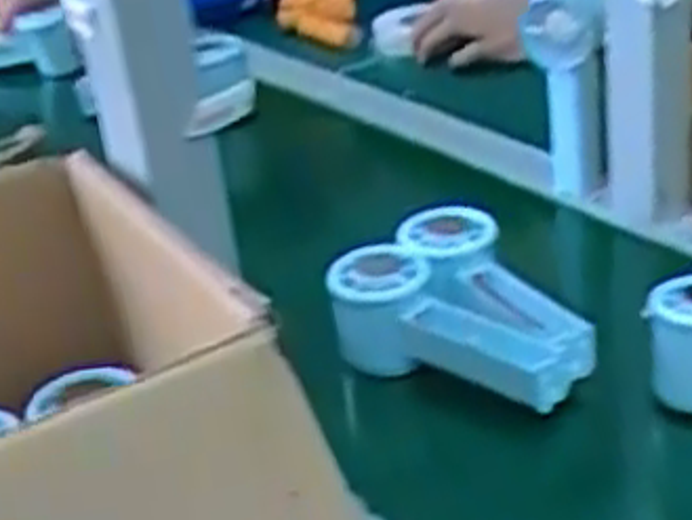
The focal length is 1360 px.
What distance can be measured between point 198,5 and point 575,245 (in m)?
0.499

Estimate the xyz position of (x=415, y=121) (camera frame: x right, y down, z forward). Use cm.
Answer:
(5.5, -10.9, 107.2)

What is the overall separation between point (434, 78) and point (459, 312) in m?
0.475

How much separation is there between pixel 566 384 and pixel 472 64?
0.516 m

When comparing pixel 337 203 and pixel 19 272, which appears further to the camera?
pixel 337 203

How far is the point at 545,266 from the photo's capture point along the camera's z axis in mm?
1051

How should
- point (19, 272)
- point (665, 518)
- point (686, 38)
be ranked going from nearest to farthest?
point (19, 272) → point (686, 38) → point (665, 518)

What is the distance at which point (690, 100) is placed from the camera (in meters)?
0.919

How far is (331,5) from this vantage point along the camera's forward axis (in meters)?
1.352

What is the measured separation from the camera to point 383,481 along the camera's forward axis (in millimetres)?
969

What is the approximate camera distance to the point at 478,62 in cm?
120.0

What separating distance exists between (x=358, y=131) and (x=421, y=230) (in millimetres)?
375

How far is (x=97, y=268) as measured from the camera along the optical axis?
689 millimetres

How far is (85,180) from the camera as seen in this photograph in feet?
2.221

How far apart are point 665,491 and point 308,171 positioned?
0.469m

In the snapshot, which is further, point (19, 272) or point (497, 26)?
point (497, 26)

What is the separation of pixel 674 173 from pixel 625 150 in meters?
0.043

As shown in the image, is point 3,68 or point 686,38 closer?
point 686,38

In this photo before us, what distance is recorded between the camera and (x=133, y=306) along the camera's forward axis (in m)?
0.713

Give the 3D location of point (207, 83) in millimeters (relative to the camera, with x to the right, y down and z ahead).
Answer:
(-120, -154, 1212)

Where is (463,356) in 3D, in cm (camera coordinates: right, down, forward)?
(6.7, 5.5, 77.4)

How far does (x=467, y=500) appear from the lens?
0.984 metres

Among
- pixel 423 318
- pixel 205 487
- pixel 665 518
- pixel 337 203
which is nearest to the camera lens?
pixel 205 487
